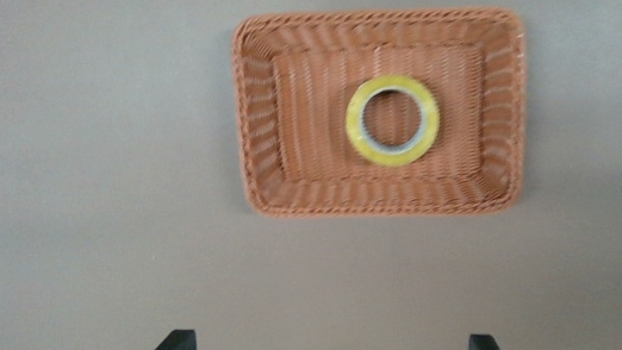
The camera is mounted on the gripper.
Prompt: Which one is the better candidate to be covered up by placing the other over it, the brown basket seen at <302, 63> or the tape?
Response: The tape

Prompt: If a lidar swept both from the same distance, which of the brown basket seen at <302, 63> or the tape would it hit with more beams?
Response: The brown basket

